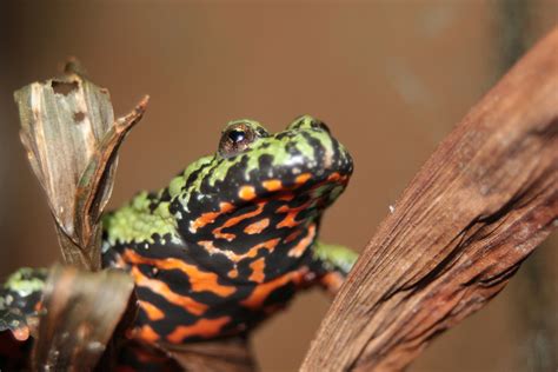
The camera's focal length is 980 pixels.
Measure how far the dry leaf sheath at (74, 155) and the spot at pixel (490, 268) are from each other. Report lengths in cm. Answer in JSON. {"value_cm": 5.8}
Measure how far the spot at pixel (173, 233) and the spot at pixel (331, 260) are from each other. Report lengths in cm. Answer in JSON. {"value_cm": 3.3}
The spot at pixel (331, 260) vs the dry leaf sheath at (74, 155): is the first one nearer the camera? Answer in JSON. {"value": false}
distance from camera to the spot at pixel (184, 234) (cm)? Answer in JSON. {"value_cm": 15.3}
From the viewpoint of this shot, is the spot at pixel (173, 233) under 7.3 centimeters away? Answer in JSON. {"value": false}
